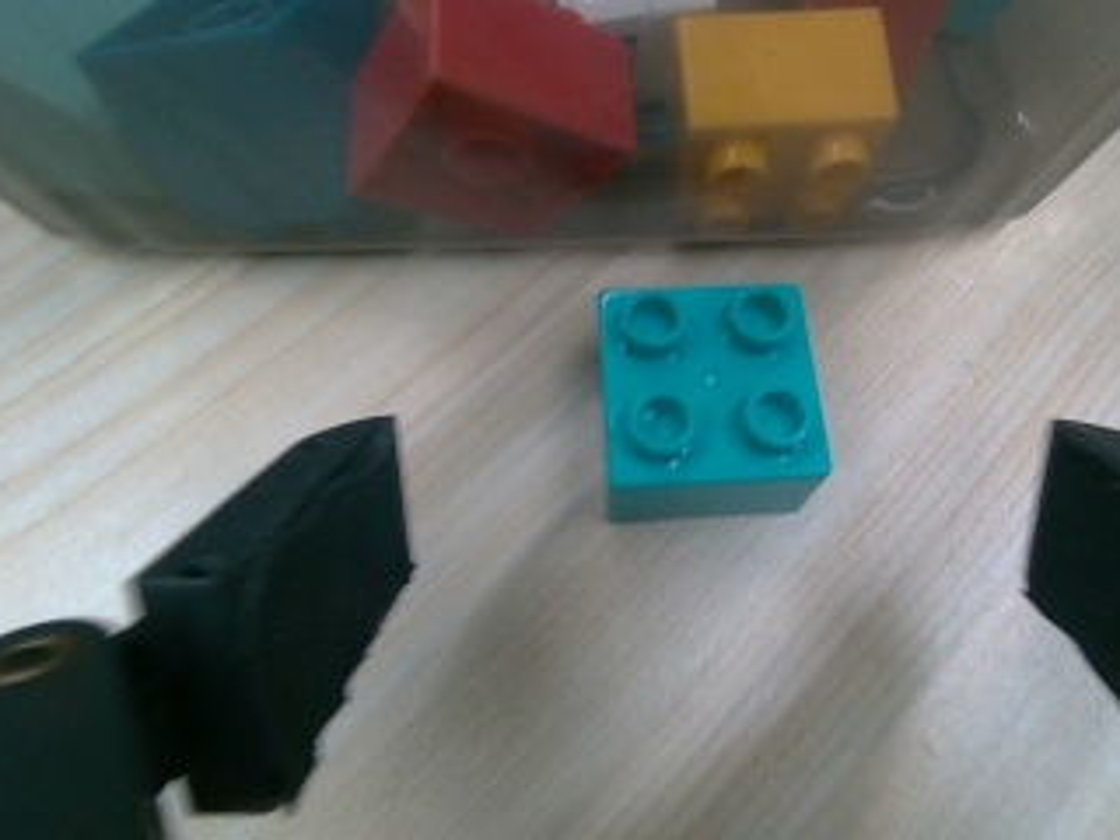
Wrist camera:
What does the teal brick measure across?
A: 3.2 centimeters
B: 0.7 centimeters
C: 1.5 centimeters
A
